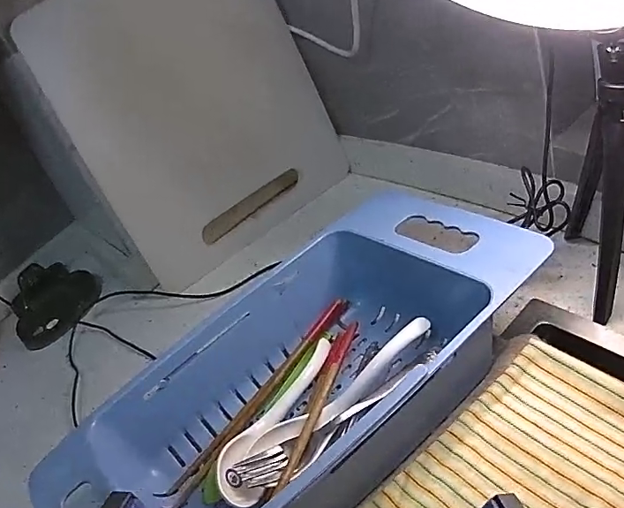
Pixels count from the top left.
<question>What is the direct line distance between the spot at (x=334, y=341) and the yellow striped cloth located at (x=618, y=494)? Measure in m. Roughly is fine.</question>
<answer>0.26 m</answer>
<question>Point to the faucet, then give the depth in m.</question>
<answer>Not found</answer>
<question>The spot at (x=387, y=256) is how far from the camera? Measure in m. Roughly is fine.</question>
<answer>0.43 m</answer>
